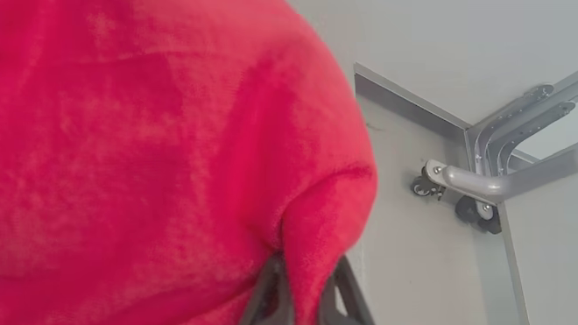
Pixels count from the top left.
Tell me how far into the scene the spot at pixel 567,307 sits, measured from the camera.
It's about 25.0 in away.

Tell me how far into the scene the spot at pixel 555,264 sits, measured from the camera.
It's about 26.7 in away.

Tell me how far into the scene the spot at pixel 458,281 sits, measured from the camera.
It's about 30.1 in away.

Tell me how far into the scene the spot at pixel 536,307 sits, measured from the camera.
It's about 26.7 in away.

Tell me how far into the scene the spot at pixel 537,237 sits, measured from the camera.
It's about 28.5 in away.

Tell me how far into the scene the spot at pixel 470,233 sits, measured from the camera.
It's about 33.2 in away.

